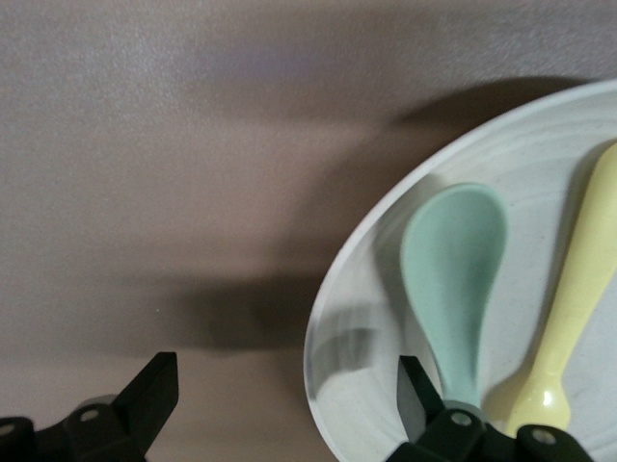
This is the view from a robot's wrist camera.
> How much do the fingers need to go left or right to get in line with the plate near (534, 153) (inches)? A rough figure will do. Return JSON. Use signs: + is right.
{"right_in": 3}
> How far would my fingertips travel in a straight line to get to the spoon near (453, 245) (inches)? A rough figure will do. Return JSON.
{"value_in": 4}
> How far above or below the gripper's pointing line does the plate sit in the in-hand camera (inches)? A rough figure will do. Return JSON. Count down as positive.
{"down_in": -4}
